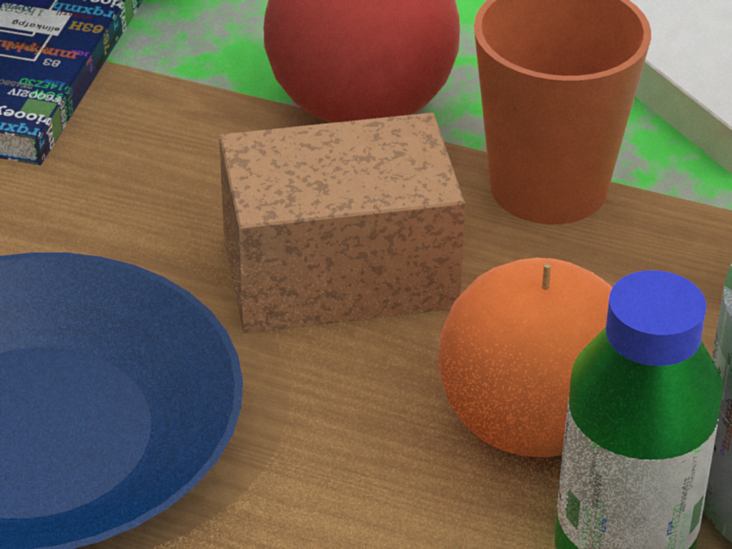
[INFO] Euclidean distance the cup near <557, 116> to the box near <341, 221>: 9.8cm
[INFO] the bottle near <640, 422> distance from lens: 64.7cm
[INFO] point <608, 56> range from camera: 84.1cm
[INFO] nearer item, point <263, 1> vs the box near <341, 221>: the box near <341, 221>
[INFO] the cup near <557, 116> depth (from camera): 79.9cm
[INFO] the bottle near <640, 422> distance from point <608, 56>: 23.7cm
